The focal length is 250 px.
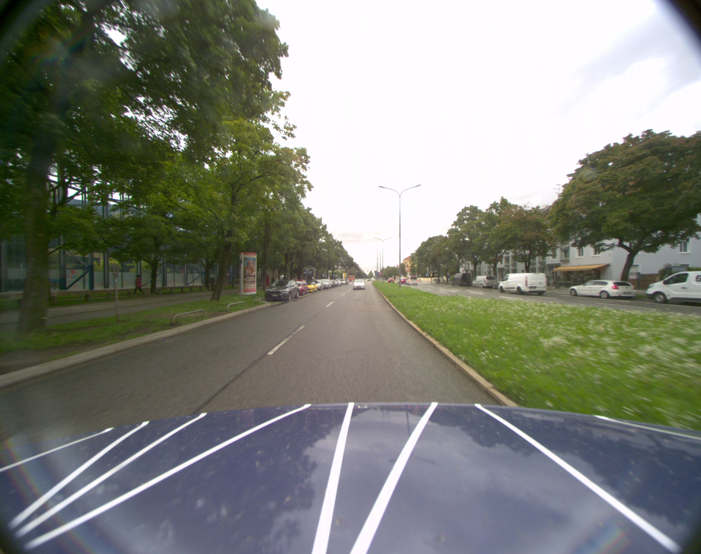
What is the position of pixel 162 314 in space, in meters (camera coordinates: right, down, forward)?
(-8.68, 1.58, 11.32)

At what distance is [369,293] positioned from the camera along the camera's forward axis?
79.2 ft

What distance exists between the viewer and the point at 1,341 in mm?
5709

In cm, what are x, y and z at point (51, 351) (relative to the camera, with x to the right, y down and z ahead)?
(-668, 159, 549)

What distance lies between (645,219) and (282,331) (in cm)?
2437

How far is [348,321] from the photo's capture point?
378 inches

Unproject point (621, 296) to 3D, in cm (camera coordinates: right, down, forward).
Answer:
(1945, 118, 1776)

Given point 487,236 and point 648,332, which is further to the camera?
point 487,236

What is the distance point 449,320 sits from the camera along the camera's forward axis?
779 cm

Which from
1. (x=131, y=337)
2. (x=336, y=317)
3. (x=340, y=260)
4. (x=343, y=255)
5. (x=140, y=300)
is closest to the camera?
(x=131, y=337)

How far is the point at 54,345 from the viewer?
582 centimetres

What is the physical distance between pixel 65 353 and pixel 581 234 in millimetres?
33341

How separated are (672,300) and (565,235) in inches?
376

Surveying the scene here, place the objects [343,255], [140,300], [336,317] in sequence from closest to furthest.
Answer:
[336,317] → [140,300] → [343,255]

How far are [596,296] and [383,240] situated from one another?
37.1 meters

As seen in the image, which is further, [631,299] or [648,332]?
[631,299]

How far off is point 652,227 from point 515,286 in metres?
10.5

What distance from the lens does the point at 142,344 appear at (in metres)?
6.41

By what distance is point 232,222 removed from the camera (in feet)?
46.0

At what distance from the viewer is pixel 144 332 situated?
25.6 feet

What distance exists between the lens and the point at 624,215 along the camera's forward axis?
1662 cm

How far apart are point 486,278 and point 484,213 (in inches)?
624

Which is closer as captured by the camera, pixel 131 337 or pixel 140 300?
pixel 131 337
